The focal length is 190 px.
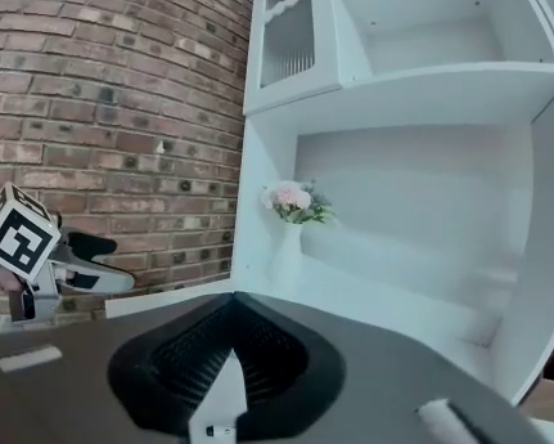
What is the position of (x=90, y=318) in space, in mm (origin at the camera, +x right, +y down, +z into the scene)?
(-529, 313, 388)

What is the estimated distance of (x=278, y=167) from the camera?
0.640m

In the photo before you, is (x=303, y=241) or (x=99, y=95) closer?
(x=99, y=95)

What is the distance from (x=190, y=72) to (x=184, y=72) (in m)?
0.023

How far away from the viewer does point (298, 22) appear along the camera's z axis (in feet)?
1.142

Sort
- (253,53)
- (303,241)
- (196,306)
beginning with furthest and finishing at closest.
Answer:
(303,241) > (253,53) > (196,306)

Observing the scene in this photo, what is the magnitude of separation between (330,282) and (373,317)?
16.0 cm

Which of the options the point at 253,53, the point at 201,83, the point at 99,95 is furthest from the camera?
the point at 201,83

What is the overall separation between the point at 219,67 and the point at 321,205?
577 millimetres

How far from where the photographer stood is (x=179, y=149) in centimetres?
50.3

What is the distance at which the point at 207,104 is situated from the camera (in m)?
0.534

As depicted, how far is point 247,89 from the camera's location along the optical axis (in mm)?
483

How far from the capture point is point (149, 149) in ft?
1.436

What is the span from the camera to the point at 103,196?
1.221 ft

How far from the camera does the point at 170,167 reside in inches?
19.55

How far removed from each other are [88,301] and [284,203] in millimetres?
631

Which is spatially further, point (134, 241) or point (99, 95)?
point (134, 241)

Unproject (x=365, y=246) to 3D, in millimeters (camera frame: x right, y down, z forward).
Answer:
(295, 84, 643)

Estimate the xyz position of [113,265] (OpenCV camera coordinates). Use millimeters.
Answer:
(-449, 139, 424)

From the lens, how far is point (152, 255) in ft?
1.677

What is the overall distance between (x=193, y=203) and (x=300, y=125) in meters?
0.427

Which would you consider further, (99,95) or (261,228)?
(261,228)

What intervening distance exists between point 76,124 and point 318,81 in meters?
0.577
